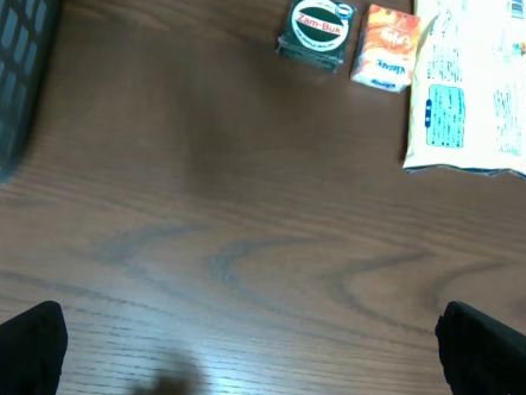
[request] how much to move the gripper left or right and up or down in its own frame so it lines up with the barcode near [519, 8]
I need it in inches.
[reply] 10.5 inches to the right, 2.6 inches up
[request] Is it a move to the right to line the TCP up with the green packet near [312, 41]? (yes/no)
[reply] yes
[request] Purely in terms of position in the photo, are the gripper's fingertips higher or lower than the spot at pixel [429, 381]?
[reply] higher
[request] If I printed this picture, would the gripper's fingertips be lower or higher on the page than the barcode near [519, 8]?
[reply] lower
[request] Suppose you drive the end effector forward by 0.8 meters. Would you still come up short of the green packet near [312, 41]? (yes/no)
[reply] no
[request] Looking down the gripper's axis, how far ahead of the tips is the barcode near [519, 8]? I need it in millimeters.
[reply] 347 millimeters
